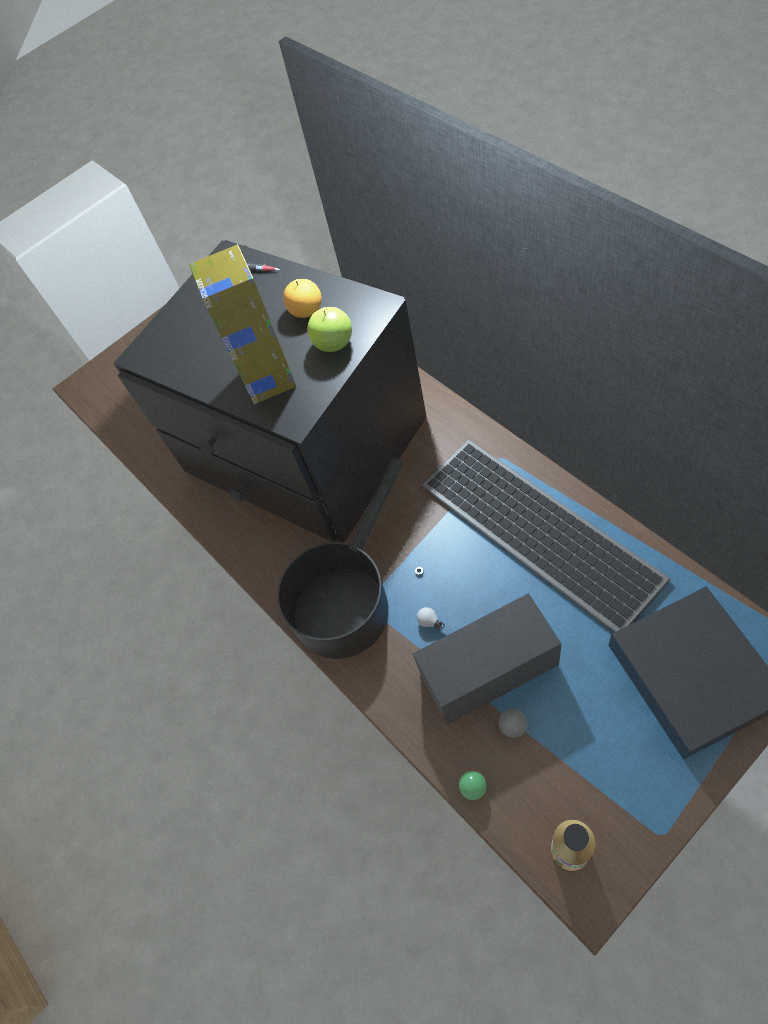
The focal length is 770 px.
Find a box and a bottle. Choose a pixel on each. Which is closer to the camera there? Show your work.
Box: pixel (694, 671), depth ≈ 111.9 cm
Bottle: pixel (572, 845), depth ≈ 93.9 cm
Compare the depths: 93.9 < 111.9
Closer to the camera: bottle
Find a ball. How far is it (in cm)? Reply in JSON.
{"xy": [472, 785], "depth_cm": 110.1}
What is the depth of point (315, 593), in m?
1.330
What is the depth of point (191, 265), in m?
1.007
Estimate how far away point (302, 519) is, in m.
1.353
